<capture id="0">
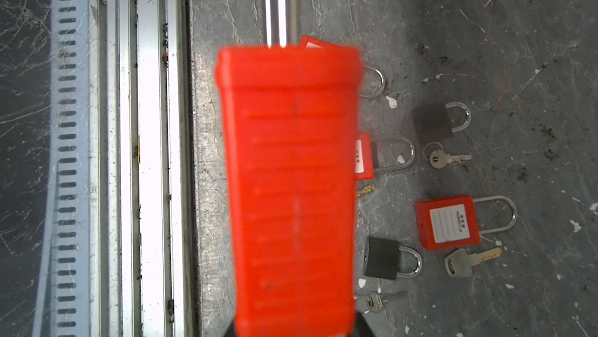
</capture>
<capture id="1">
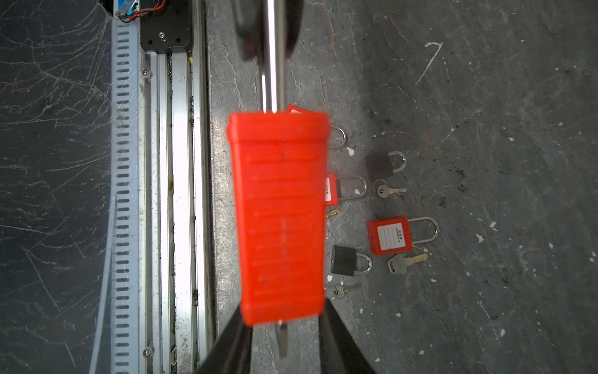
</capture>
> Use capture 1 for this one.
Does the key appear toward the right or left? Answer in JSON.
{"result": "right"}
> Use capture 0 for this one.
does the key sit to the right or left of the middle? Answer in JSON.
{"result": "right"}
